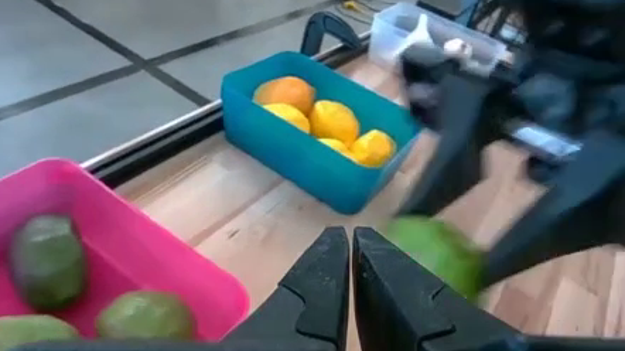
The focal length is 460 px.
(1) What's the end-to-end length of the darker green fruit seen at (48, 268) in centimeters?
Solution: The longest side of the darker green fruit seen at (48, 268) is approximately 6.1 centimeters.
